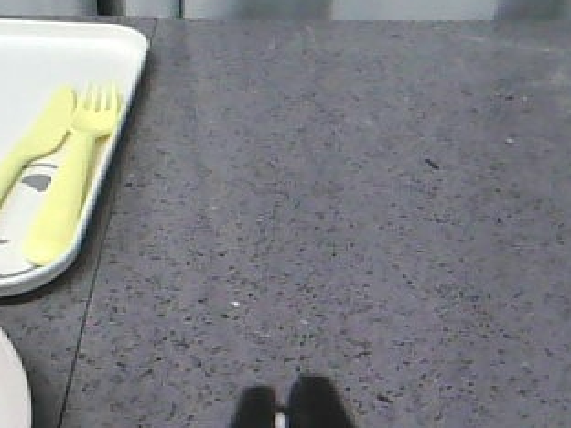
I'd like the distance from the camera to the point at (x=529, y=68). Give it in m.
0.584 metres
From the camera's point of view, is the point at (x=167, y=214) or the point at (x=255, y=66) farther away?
the point at (x=255, y=66)
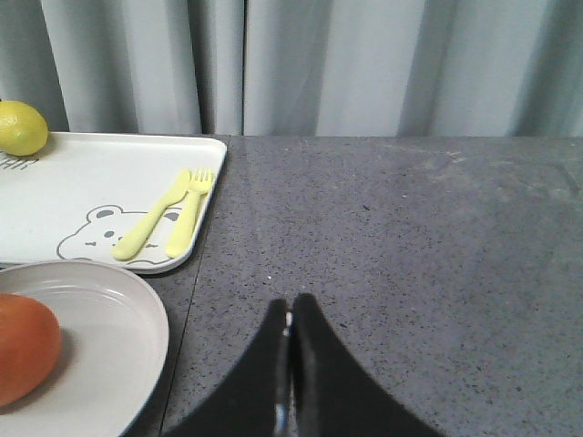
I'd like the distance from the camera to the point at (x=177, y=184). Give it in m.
0.514 metres
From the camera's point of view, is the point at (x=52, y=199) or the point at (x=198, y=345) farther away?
the point at (x=52, y=199)
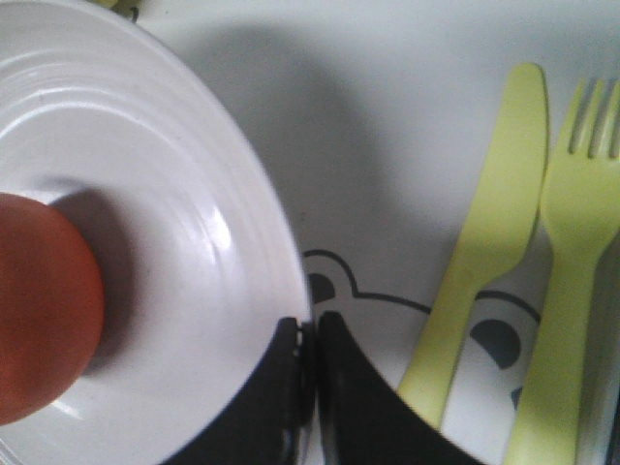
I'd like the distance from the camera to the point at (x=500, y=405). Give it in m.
0.164 metres
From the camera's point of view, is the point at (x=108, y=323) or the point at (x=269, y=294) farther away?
the point at (x=108, y=323)
